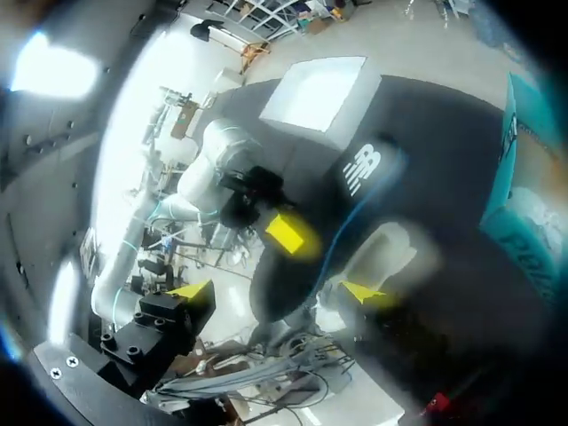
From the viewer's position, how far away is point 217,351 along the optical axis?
1055 millimetres

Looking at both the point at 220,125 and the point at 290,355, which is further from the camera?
the point at 290,355

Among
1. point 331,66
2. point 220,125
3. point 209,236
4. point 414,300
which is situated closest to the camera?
point 414,300

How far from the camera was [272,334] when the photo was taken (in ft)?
3.584

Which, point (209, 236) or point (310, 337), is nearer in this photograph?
point (310, 337)

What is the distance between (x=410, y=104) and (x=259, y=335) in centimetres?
139.5

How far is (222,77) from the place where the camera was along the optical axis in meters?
3.285

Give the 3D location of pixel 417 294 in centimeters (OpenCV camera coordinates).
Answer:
(27.8, 15.8, 27.2)

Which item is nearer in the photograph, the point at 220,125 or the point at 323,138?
the point at 220,125

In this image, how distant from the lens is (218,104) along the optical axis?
5.402ft

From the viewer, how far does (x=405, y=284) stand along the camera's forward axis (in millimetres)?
298

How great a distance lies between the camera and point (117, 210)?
9.299ft

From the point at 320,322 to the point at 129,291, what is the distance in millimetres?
544

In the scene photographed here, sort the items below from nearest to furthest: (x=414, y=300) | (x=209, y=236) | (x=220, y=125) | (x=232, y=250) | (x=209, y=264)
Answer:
(x=414, y=300), (x=220, y=125), (x=209, y=236), (x=232, y=250), (x=209, y=264)

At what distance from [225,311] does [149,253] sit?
3497 mm

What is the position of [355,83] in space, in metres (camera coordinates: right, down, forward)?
(0.197, -0.335, 0.361)

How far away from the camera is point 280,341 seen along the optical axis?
3.481ft

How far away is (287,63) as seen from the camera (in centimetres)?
237.4

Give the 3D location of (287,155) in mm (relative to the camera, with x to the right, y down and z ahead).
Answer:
(35, -213, 648)

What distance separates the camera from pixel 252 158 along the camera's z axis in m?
0.293

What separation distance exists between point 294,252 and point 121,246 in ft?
1.928

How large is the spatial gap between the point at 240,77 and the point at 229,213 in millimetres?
4707

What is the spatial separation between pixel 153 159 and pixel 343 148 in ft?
4.870
